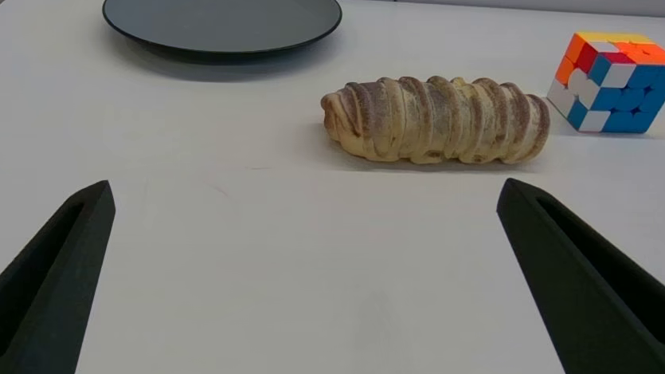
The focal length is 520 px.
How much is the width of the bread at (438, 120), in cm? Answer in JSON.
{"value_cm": 5.6}
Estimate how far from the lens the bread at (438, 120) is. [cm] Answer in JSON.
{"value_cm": 32.3}
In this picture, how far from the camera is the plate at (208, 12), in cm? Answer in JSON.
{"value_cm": 51.3}
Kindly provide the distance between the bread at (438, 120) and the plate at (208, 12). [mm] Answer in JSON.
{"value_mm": 293}
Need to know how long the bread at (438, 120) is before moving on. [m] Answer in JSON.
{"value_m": 0.143}
